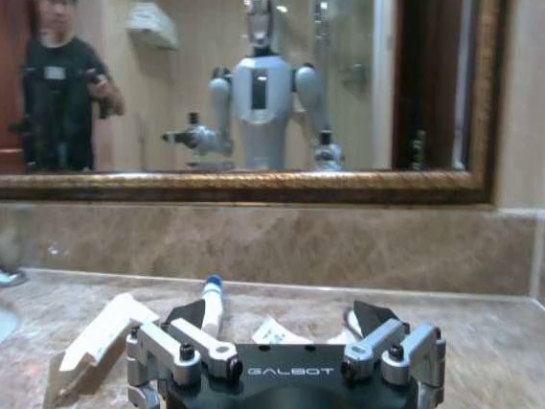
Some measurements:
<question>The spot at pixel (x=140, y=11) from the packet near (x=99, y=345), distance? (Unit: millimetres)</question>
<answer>2576 mm or so.</answer>
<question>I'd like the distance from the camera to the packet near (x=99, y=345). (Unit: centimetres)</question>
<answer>That's 39.1 cm.</answer>
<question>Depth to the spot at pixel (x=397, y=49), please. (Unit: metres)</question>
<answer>Looks like 1.580 m.</answer>
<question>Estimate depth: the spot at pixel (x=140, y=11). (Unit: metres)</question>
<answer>It's roughly 2.460 m from the lens.</answer>
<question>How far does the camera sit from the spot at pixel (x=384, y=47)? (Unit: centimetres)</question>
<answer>Roughly 195.2 cm from the viewpoint.</answer>
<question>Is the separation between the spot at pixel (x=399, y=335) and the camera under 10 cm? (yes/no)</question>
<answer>no</answer>
